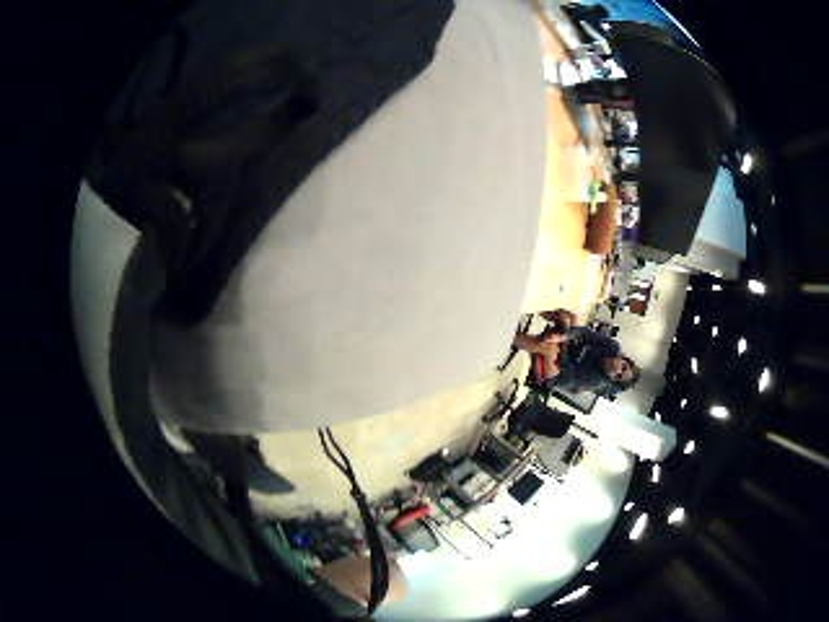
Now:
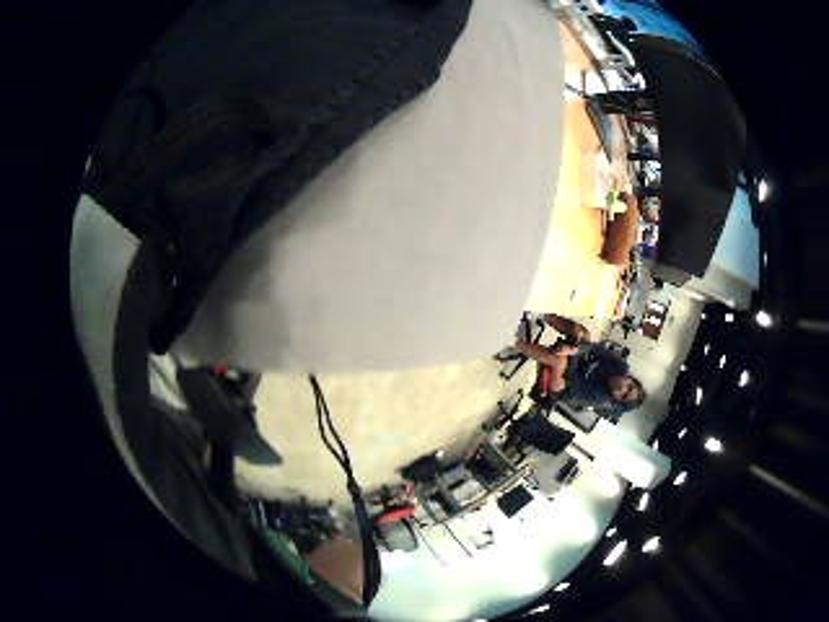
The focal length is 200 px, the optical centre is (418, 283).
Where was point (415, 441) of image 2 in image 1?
[418, 442]
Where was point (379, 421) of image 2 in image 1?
[380, 428]
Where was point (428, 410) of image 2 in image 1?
[428, 411]
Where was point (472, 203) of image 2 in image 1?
[468, 227]
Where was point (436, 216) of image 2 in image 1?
[431, 249]
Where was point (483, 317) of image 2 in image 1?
[483, 338]
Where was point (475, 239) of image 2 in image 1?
[472, 265]
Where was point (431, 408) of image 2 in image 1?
[430, 408]
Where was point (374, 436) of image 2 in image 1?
[377, 444]
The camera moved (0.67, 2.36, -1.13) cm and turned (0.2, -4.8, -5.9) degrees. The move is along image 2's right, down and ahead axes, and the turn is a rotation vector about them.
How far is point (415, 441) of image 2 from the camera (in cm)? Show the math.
Match in image 1: (418, 442)
Lens distortion: too large to triangulate
Depth: about 159.3 cm
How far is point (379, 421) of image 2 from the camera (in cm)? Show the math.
Match in image 1: (380, 428)
Lens distortion: too large to triangulate
Depth: about 132.2 cm
